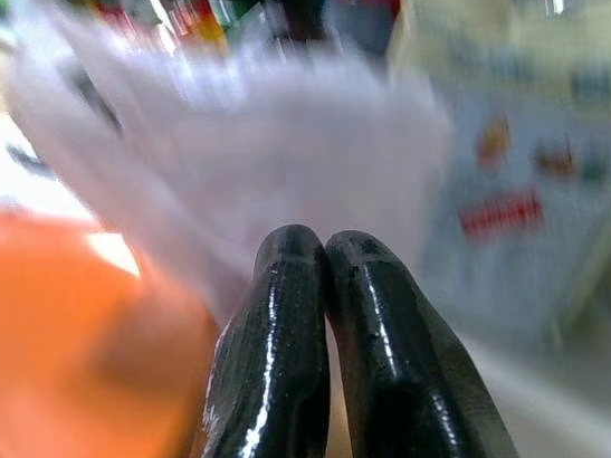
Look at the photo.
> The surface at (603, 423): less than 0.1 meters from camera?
Nope.
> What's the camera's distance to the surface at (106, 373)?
0.163 meters.
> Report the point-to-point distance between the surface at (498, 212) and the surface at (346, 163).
0.132 meters.
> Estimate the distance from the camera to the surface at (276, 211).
0.179 meters.
